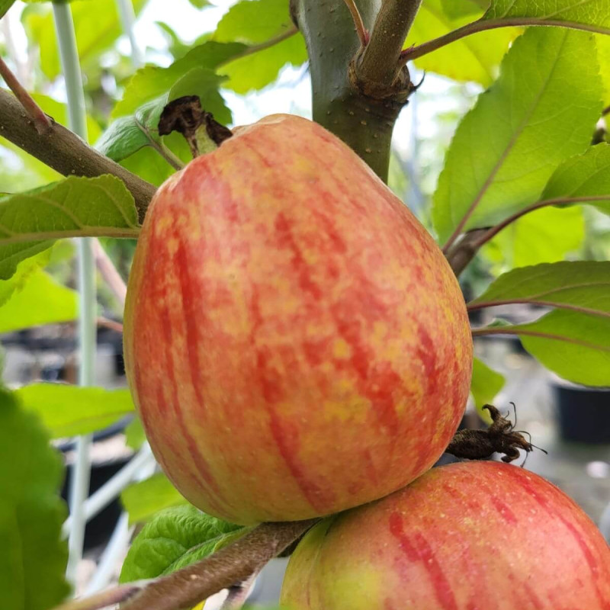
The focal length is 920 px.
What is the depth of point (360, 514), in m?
0.193
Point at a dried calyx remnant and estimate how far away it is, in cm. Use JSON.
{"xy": [490, 440], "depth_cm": 21.7}
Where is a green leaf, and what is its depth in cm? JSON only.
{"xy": [519, 130], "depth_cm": 25.4}
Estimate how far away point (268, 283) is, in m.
0.172
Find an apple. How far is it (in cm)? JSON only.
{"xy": [292, 329], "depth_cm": 17.1}
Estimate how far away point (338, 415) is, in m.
0.173
